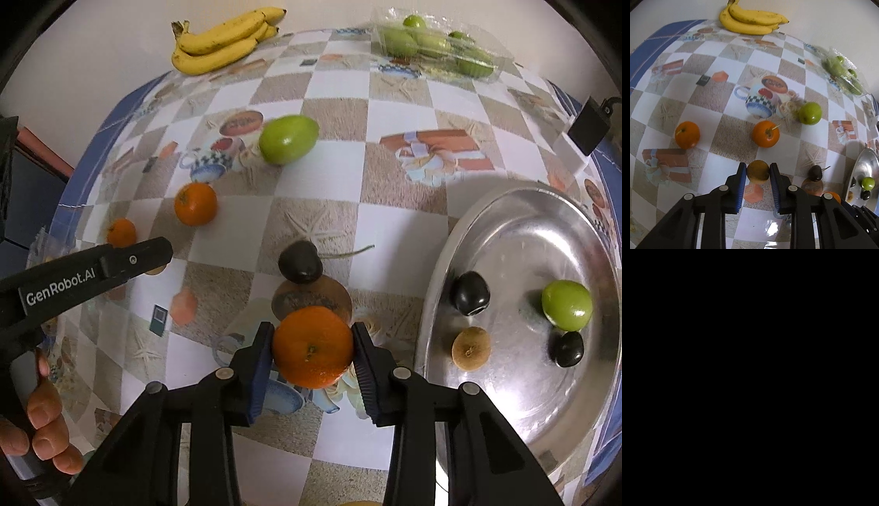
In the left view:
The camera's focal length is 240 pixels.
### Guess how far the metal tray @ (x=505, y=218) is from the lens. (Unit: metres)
0.125 metres

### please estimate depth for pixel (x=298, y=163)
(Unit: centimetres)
18.4 centimetres

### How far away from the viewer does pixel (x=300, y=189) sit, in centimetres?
17.7 centimetres

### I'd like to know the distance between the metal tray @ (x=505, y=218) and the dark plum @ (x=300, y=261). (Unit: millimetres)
150 millimetres

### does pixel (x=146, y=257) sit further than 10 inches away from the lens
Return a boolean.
false

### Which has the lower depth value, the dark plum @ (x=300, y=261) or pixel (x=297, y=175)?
the dark plum @ (x=300, y=261)

